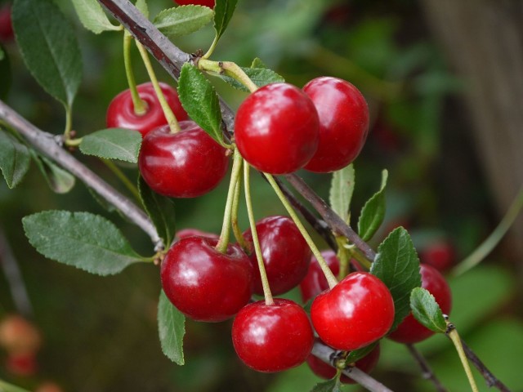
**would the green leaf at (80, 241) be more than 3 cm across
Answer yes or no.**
no

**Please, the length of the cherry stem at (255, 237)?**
3.1 cm

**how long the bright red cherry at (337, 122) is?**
1.9 cm

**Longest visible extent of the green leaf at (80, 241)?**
3.1 cm

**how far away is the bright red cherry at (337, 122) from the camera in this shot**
21.4 cm

